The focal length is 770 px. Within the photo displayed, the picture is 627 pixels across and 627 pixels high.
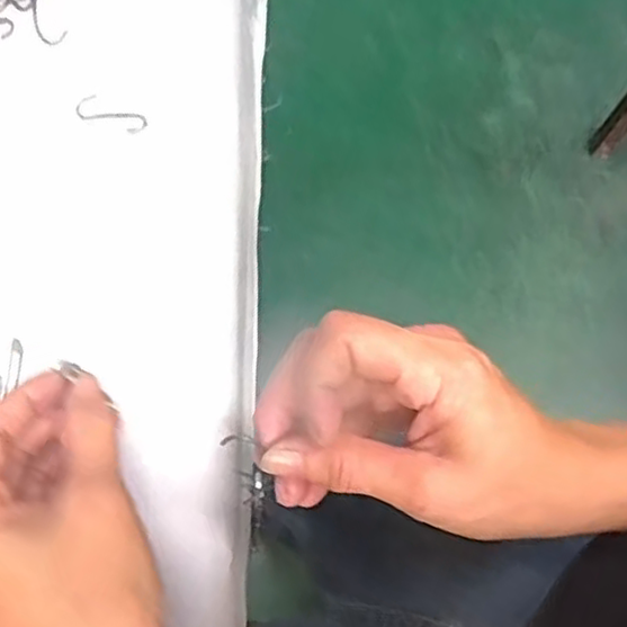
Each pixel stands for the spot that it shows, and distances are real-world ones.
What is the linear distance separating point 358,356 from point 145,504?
0.455 ft

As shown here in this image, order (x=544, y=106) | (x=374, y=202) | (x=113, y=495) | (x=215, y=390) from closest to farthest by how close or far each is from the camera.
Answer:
(x=113, y=495) < (x=215, y=390) < (x=374, y=202) < (x=544, y=106)

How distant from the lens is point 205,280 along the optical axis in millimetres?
402

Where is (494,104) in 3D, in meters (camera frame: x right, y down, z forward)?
(0.293, -0.335, 1.354)

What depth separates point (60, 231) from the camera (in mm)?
383

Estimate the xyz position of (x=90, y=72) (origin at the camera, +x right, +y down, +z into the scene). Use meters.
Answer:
(-0.114, -0.121, 0.408)

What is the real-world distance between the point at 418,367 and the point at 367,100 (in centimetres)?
111.0

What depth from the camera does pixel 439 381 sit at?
0.822ft

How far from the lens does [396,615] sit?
408mm

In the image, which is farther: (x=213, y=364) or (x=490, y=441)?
(x=213, y=364)

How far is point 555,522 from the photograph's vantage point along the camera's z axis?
268 mm

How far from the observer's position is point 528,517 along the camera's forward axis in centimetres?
26.4

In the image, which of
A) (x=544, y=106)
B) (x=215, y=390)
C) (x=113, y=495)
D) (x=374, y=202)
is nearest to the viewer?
(x=113, y=495)

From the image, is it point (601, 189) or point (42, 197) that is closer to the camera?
point (42, 197)

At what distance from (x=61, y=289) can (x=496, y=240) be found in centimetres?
95.2

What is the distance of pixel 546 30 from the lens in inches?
55.35

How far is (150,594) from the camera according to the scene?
230mm

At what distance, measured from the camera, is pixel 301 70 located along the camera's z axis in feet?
4.24

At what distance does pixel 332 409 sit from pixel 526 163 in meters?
1.13

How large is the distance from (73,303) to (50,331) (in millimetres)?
18

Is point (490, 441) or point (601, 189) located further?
point (601, 189)

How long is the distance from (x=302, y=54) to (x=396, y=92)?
0.536 ft

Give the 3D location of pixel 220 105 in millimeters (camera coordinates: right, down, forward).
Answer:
(-50, -108, 427)
